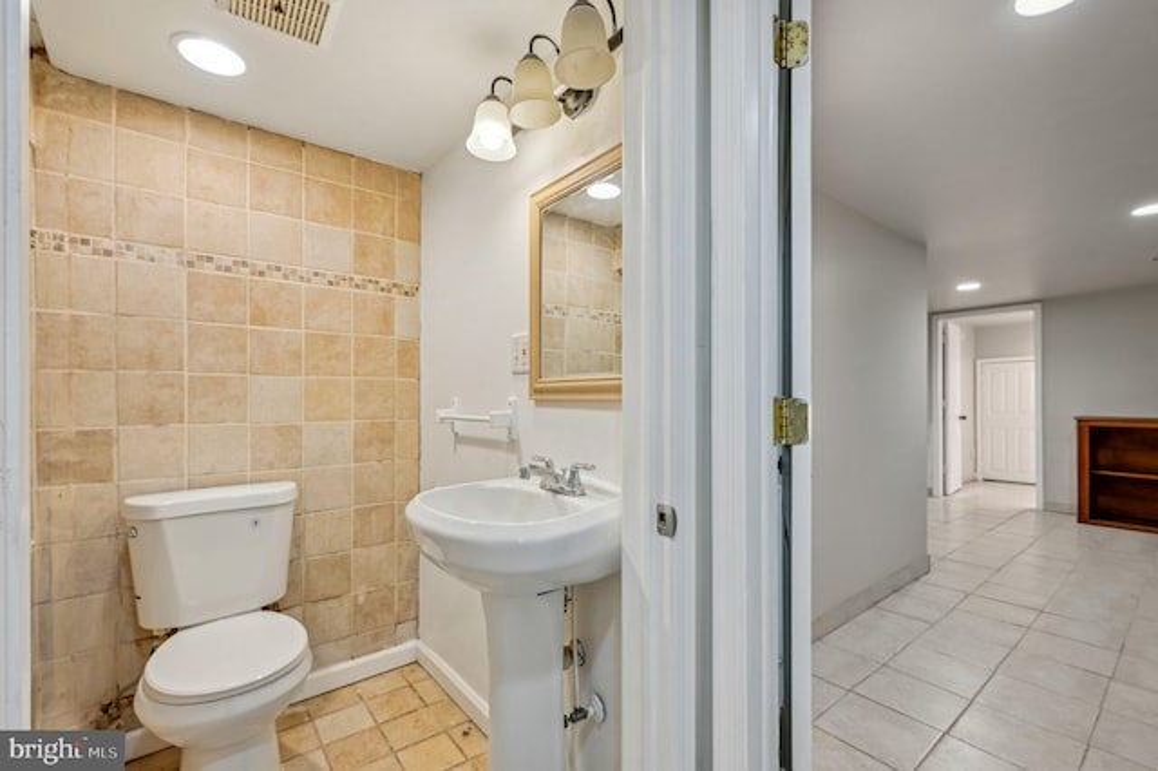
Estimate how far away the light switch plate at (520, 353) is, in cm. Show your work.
Edges: (519, 333), (520, 375)
Physical size ≈ 14.1 cm
Size in pixels = sqrt((520 - 519)^2 + (375 - 333)^2) = 42 px
Focal length ≈ 500 px
Distance = focal length * physical size / size in pixels = 500 * 14.1 / 42 = 167.9 cm
